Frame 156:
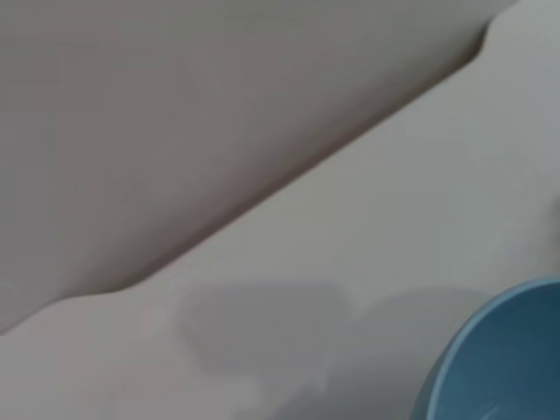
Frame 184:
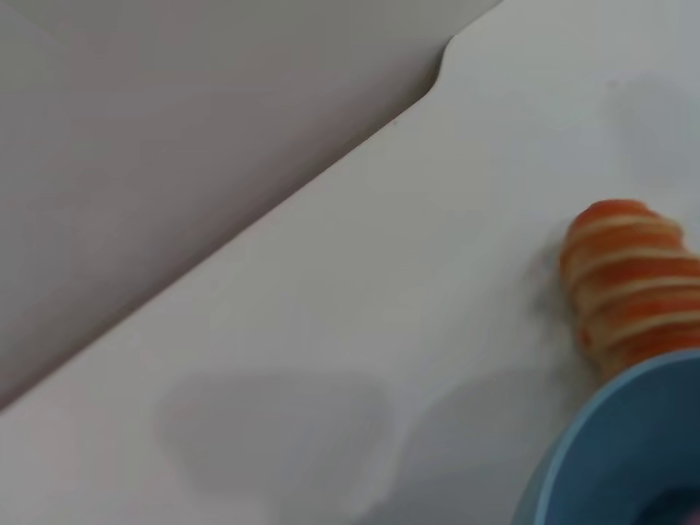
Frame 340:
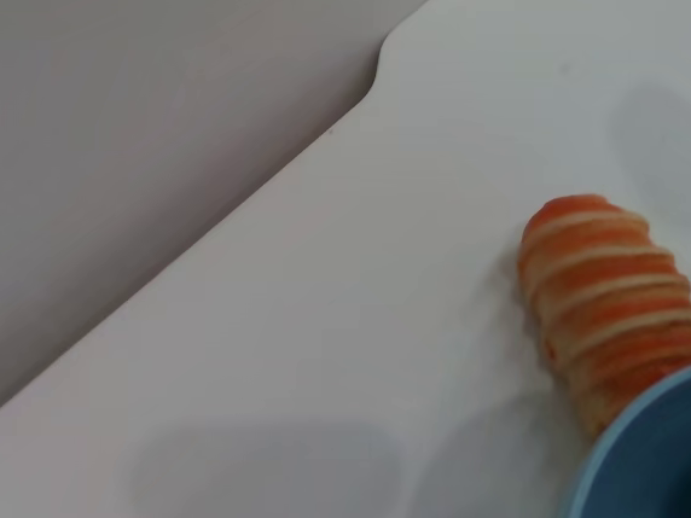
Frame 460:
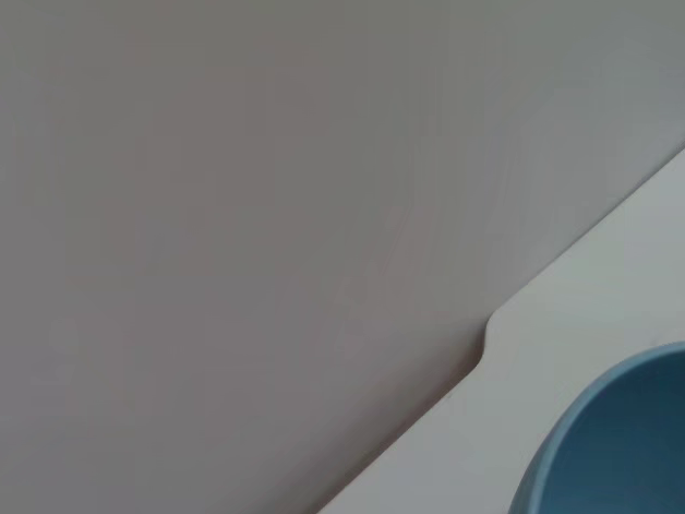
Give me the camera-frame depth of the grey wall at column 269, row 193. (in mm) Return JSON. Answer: {"estimate_mm": 304}
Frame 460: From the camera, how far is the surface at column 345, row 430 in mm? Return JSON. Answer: {"estimate_mm": 405}
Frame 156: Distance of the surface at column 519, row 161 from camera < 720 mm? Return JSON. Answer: {"estimate": true}
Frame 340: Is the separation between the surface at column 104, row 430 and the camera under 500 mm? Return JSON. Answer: {"estimate": true}
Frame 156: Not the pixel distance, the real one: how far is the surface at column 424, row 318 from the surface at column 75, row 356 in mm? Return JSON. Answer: {"estimate_mm": 208}
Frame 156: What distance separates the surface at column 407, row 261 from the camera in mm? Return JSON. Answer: {"estimate_mm": 335}
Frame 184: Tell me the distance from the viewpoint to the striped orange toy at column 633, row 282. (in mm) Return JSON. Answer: {"estimate_mm": 299}
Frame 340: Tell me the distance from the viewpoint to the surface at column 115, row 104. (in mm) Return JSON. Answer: {"estimate_mm": 313}
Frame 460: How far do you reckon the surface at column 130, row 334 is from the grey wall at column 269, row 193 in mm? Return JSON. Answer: {"estimate_mm": 87}
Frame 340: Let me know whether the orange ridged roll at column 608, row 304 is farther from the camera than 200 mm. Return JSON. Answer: {"estimate": true}
